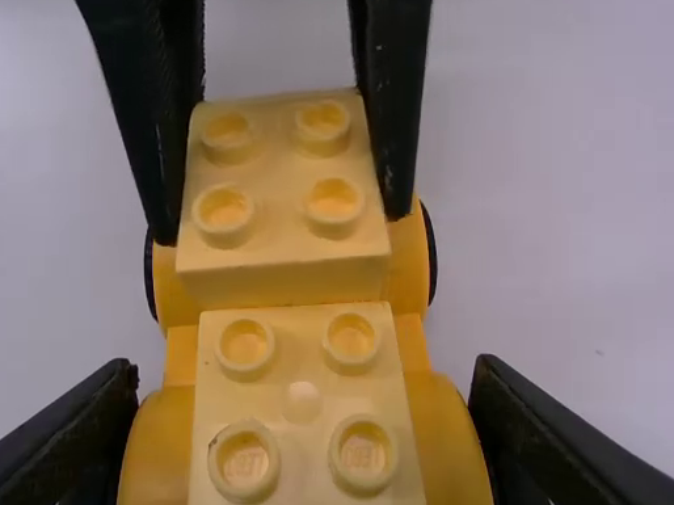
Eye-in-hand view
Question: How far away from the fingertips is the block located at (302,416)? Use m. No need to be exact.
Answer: 0.02

